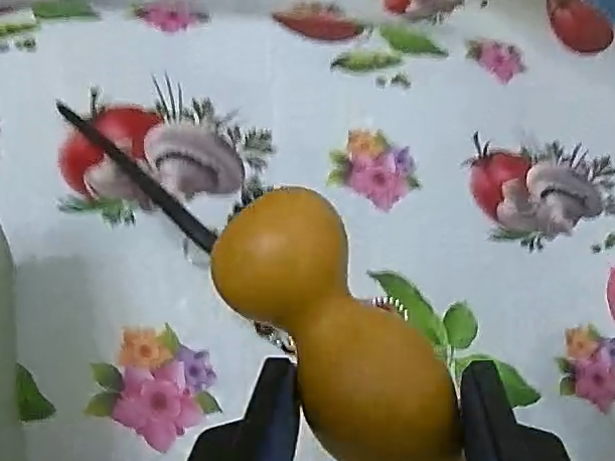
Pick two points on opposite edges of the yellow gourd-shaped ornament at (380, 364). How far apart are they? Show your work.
Physical size ≈ 2.8 cm
Edge pixels: (307, 418), (423, 334)
Apparent size = √((423 - 307)² + (418 - 334)²) = 143 px
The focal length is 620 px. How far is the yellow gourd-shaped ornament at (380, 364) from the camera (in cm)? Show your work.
Depth = focal length × physical size / apparent size = 620 × 2.8 / 143 = 12.1 cm
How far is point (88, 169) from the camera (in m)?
0.292
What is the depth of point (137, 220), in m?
0.287
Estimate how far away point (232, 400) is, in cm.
25.9
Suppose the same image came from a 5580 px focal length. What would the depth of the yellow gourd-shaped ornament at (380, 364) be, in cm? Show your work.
Depth = focal length × physical size / apparent size = 5580 × 2.8 / 143 = 109.3 cm
